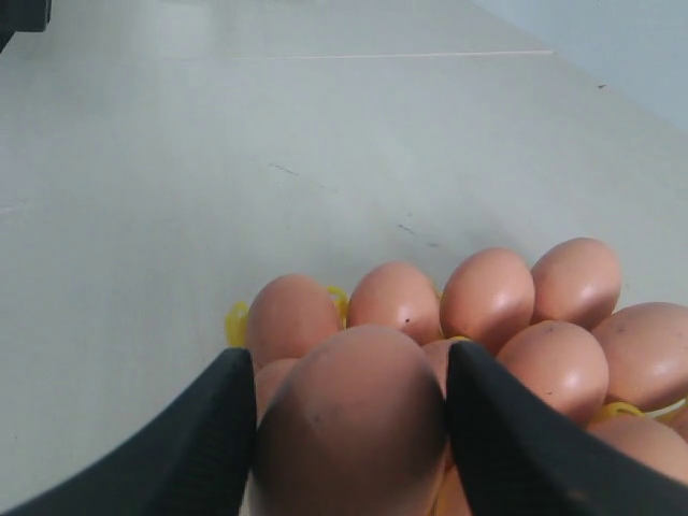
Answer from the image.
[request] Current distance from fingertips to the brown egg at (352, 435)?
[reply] 22 mm
